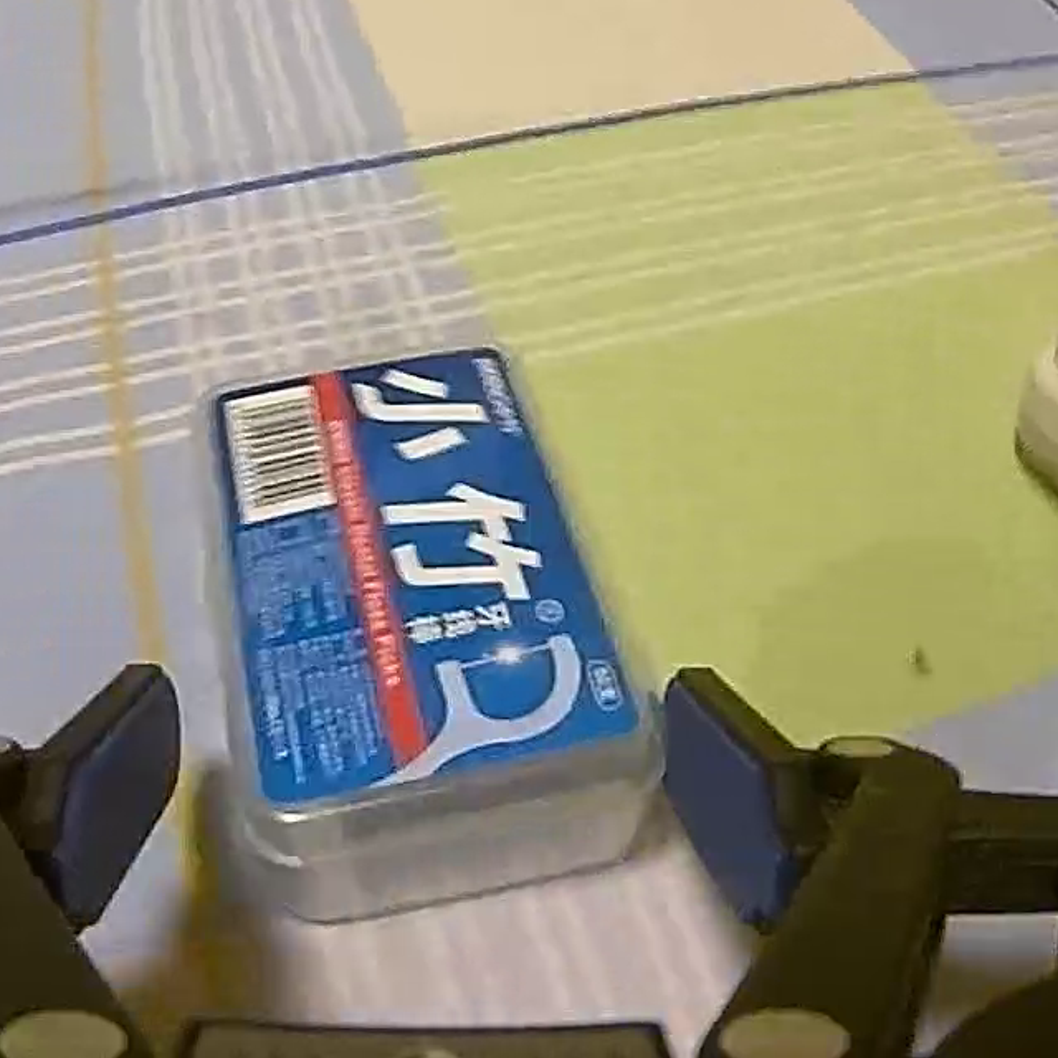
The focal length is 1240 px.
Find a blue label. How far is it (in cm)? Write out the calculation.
Pixel: (424, 629)
Endpoints: (233, 602), (572, 542)
Apparent size = √((572 − 233)² + (602 − 542)²) = 344 px
Physical size ≈ 4.5 cm
Distance from the camera = focal length × physical size ÷ apparent size = 1240 × 4.5 ÷ 344 = 16.2 cm
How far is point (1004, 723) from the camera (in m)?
0.180
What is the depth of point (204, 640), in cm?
19.9
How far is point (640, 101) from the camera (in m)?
0.310
